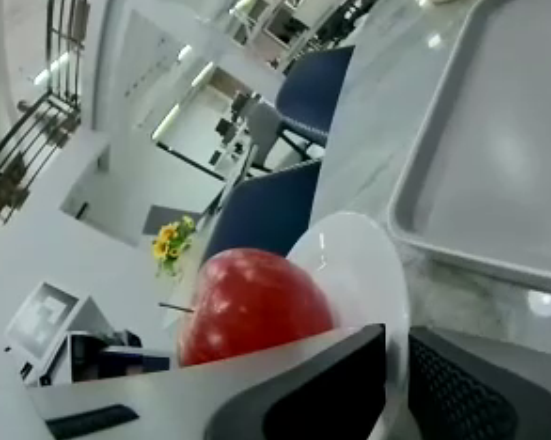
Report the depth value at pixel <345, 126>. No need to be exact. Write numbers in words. Four hundred eighteen millimetres
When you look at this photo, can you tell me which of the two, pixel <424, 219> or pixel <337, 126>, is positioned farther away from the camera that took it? Pixel <337, 126>
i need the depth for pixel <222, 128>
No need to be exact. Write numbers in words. Seven thousand seven hundred seventy-six millimetres
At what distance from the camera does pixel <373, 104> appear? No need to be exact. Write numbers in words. Three hundred sixty-two millimetres
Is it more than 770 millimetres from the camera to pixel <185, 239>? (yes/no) Yes
